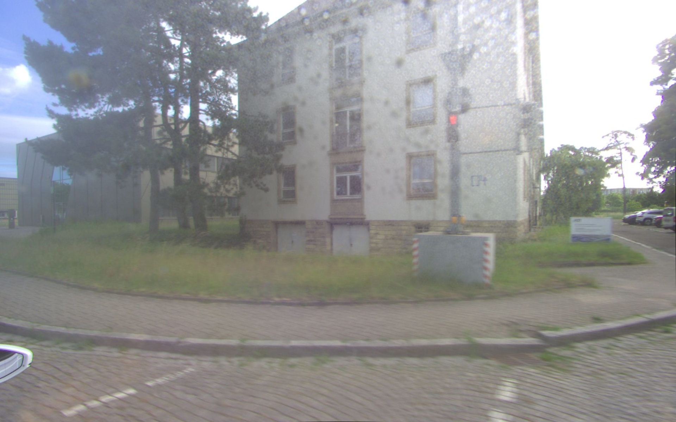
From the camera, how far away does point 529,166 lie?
2364 centimetres

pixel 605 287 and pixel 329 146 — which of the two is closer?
pixel 605 287

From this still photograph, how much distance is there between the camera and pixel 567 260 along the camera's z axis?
1112cm

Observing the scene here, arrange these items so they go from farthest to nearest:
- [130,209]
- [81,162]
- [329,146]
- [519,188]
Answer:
[130,209]
[329,146]
[519,188]
[81,162]

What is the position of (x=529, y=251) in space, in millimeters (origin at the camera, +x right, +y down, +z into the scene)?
(6830, 1158, 12338)

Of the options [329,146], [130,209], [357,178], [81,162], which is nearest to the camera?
[81,162]

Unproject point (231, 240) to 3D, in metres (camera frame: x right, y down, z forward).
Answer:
(-6.67, 1.36, 21.53)

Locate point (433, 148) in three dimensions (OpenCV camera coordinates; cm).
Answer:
(453, -318, 1656)

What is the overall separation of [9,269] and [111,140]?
6321 mm

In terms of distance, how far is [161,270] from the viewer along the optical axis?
7039 millimetres

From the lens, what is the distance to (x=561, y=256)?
1155 cm

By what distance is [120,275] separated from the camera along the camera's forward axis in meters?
7.44

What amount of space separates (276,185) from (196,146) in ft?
24.5

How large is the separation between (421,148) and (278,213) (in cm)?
963

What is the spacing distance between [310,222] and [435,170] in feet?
25.4

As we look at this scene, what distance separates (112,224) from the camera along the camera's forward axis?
85.9 ft

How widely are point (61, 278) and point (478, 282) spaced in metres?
8.57

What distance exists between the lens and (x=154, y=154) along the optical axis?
13.6 m

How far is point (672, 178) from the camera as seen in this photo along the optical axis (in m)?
36.3

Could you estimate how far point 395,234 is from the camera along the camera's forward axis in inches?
693

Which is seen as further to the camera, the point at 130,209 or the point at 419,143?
the point at 130,209

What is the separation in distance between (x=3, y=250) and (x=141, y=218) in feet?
63.6

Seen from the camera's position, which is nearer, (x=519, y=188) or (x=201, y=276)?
(x=201, y=276)
